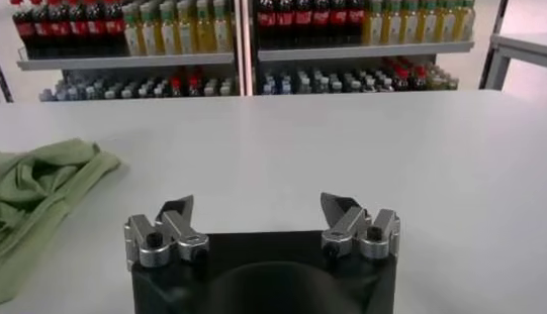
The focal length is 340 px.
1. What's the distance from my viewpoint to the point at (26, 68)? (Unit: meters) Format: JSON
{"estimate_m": 1.361}
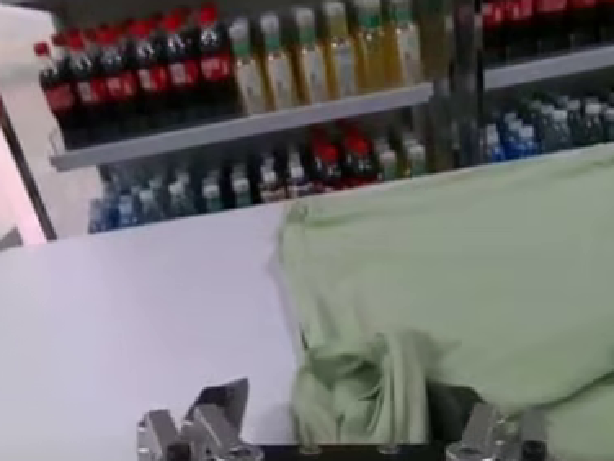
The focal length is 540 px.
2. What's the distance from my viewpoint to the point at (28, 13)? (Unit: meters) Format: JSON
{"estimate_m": 1.543}
